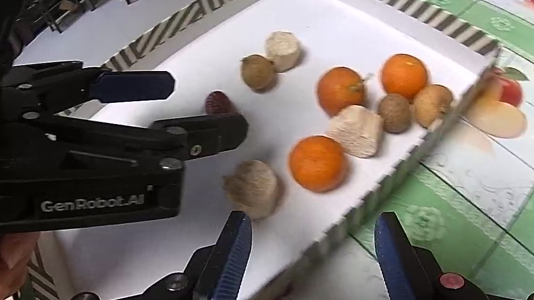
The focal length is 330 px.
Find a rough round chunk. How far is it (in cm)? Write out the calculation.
Location: (252, 188)
Edges: (236, 167), (274, 210)
Size in pixels = sqrt((274 - 236)^2 + (210 - 167)^2) = 57 px
Real size: about 3.1 cm
Depth = focal length * real size / size in pixels = 330 * 3.1 / 57 = 17.9 cm
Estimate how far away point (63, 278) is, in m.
0.154
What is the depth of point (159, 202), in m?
0.096
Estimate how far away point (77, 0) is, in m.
2.713
